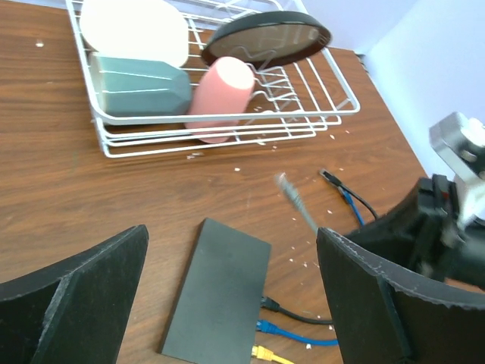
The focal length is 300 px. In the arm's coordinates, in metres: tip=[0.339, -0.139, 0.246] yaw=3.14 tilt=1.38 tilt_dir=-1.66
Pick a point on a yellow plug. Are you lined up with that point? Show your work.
Yellow plug: at (261, 353)
Spot straight below the gripper: (151, 299)
Error right in the image ≈ 0.134 m
Error up in the image ≈ -0.053 m
Image right, in the arm's axes = (cos(yaw), sin(yaw)) = (cos(3.14), sin(3.14)) = (-1.000, 0.002)
Image up, in the arm's axes = (-sin(yaw), cos(yaw)) = (-0.002, -1.000)
Move = error right × image right + error up × image up = 0.134 × (-1.000, 0.002) + (-0.053) × (-0.002, -1.000) = (-0.134, 0.053) m
New position = tip + move = (0.339, -0.139) + (-0.134, 0.053) = (0.205, -0.086) m
Length of the move = √((-0.134)² + 0.053²) = 0.144 m
Lined up (within 0.02 m)? 0.144 ≥ 0.02, so no
